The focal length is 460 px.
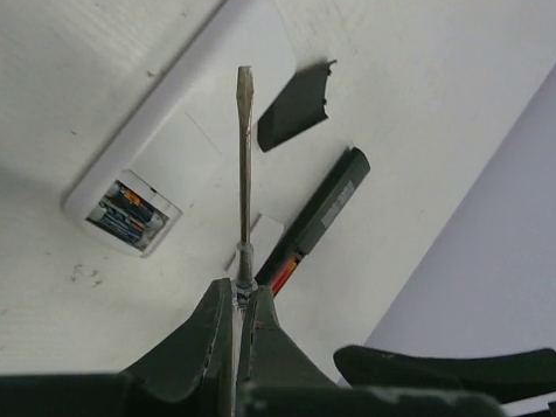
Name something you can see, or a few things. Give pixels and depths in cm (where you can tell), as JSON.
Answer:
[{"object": "screwdriver", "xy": [243, 154]}, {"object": "red battery", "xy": [284, 270], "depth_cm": 36.5}, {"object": "white remote", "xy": [189, 131], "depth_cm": 20.5}, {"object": "remote control", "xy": [183, 108], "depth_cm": 19.6}]

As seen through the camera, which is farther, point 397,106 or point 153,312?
point 397,106

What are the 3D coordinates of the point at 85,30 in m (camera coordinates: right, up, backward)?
(-0.069, 0.064, -0.165)

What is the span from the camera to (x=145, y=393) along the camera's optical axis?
3.9cm

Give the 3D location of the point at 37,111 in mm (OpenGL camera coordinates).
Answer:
(-87, 35, -165)

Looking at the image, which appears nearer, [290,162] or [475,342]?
[290,162]

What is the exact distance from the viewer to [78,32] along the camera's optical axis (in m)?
0.16

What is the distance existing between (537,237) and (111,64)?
2.554 feet

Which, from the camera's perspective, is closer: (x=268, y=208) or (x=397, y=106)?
(x=268, y=208)

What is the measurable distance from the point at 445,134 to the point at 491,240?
1.089 ft

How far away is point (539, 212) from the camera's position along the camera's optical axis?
78.3 centimetres

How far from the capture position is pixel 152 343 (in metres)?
0.29

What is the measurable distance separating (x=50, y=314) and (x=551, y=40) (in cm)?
78.0

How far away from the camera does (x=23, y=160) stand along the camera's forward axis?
0.17 m

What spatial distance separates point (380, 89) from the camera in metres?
0.36

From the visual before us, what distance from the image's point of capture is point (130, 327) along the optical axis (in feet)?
0.88

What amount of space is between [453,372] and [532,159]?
0.69 meters

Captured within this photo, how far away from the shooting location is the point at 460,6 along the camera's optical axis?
1.324ft
